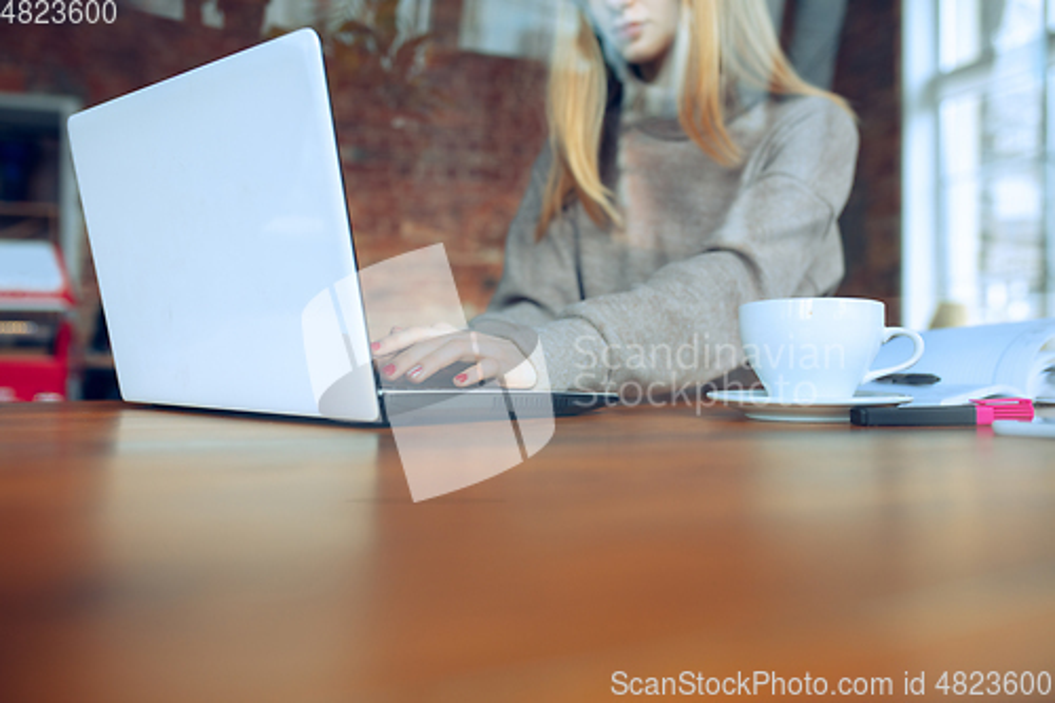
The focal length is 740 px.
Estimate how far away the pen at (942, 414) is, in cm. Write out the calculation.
Opposite edges: (850, 420), (1033, 409)
True size across the line of sight ≈ 9.8 cm
Size in the image = √((1033 - 850)² + (420 - 409)²) = 183 px
Depth = focal length · true size / size in the image = 740 · 9.8 / 183 = 39.6 cm
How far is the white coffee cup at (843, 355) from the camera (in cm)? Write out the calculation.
Opposite edges: (743, 349), (923, 349)
True size across the line of sight ≈ 11.1 cm
Size in the image = 923 - 743 = 180 px
Depth = focal length · true size / size in the image = 740 · 11.1 / 180 = 45.6 cm
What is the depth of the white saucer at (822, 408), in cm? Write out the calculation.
Opposite edges: (706, 396), (911, 401)
True size across the line of sight ≈ 11.8 cm
Size in the image = √((911 - 706)² + (401 - 396)²) = 205 px
Depth = focal length · true size / size in the image = 740 · 11.8 / 205 = 42.6 cm
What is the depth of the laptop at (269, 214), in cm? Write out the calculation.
Opposite edges: (120, 396), (617, 396)
True size across the line of sight ≈ 26.9 cm
Size in the image = 617 - 120 = 497 px
Depth = focal length · true size / size in the image = 740 · 26.9 / 497 = 40.1 cm
